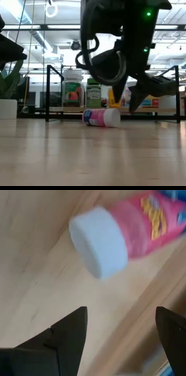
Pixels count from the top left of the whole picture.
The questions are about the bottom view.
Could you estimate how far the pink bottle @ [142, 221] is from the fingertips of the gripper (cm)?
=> 5.6
